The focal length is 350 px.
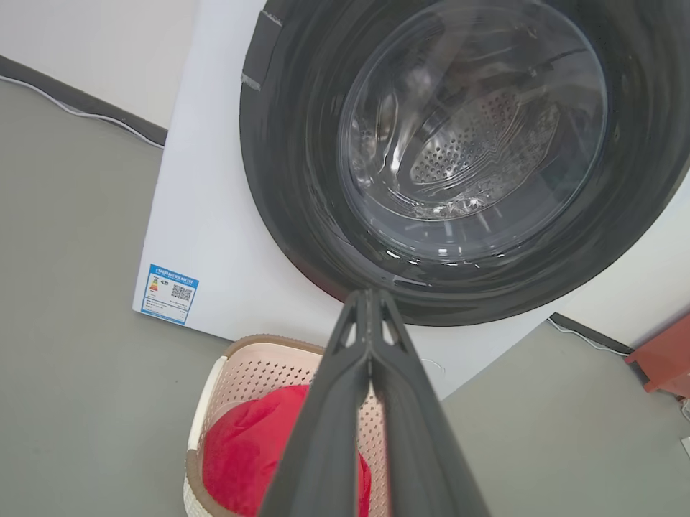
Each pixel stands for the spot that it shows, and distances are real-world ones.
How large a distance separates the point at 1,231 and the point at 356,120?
572 millimetres

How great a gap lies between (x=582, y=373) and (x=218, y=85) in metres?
1.100

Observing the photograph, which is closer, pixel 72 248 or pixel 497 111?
pixel 497 111

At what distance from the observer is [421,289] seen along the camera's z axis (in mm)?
441

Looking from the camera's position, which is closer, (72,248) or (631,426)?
(72,248)

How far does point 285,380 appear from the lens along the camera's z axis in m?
0.498

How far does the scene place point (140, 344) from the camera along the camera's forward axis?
20.10 inches

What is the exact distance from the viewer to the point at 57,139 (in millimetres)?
737

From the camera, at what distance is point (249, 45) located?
312 millimetres

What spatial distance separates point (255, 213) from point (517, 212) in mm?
324

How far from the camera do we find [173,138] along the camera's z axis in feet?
1.218

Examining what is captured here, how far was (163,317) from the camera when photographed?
539 millimetres

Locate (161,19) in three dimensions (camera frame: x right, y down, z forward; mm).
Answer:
(-404, -526, 763)

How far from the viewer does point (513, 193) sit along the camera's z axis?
0.421m

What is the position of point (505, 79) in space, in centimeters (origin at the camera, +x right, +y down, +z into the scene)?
(16.8, -18.9, 34.6)

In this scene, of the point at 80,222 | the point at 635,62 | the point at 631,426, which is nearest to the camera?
the point at 635,62

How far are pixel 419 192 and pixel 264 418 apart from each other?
0.353m

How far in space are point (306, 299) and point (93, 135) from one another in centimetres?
66.5

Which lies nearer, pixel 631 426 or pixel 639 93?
pixel 639 93

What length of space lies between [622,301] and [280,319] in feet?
3.414

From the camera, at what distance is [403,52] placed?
0.327 m

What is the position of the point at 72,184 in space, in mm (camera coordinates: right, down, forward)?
(-508, -139, 670)

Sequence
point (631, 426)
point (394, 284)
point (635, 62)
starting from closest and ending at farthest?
point (635, 62) → point (394, 284) → point (631, 426)
